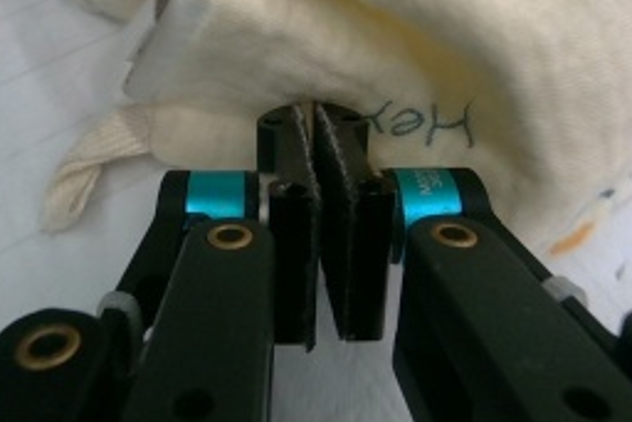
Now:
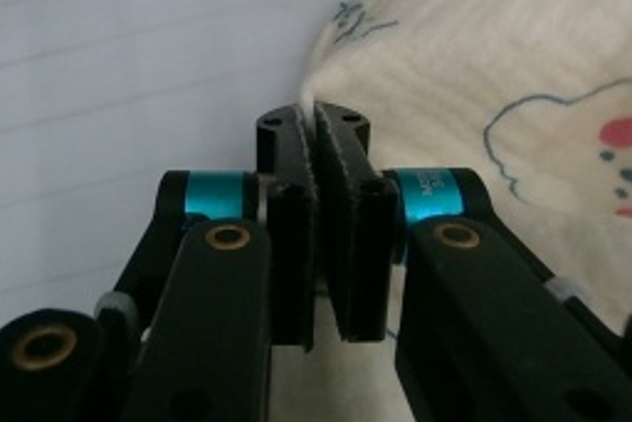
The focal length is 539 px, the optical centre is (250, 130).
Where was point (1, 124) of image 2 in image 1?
out of view
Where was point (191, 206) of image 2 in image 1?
on the gripper
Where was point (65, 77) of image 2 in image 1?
out of view
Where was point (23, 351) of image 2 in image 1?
on the gripper
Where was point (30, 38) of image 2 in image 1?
out of view
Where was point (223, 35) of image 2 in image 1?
out of view
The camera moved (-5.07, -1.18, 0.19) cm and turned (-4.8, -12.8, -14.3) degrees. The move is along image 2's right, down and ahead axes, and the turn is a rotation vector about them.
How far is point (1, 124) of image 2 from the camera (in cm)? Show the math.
Same point in image 1: out of view, so can't triangulate
Estimated depth: about 13.5 cm
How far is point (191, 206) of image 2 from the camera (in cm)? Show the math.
Same point in image 1: it moves with the camera, so can't triangulate
Estimated depth: about 8.0 cm
